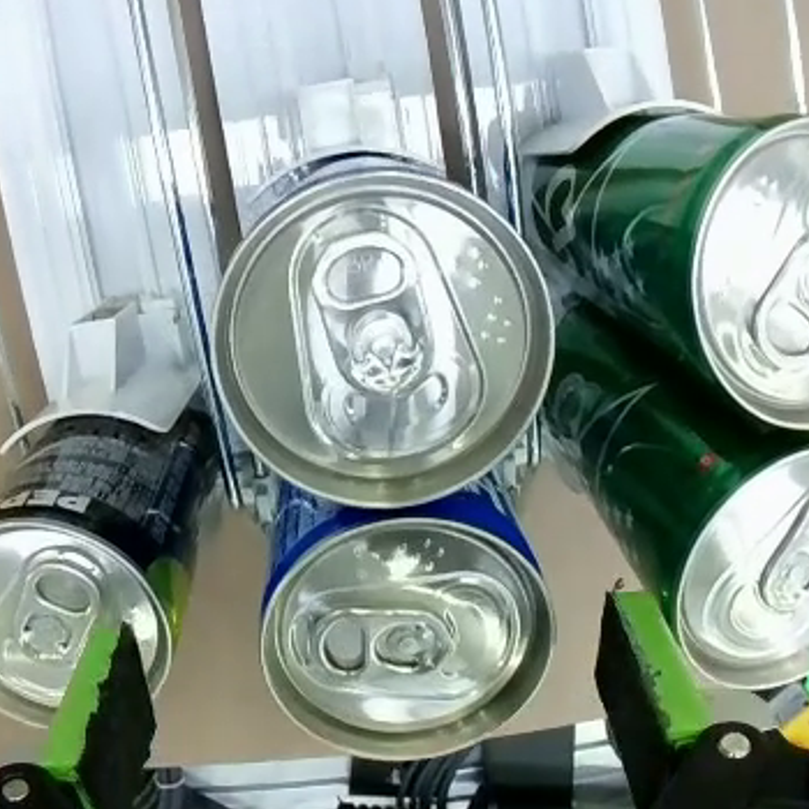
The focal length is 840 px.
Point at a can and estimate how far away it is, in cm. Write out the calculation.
Position in the image: (382, 343)
Endpoints: (328, 496), (439, 174)
Span in the image = sqrt((439 - 328)**2 + (496 - 174)**2) = 341 px
Actual span ~ 5.2 cm
Distance from the camera = focal length * actual span / span in the image = 840 * 5.2 / 341 = 12.8 cm
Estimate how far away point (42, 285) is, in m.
0.26
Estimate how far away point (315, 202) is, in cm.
12.0
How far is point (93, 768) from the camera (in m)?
0.11
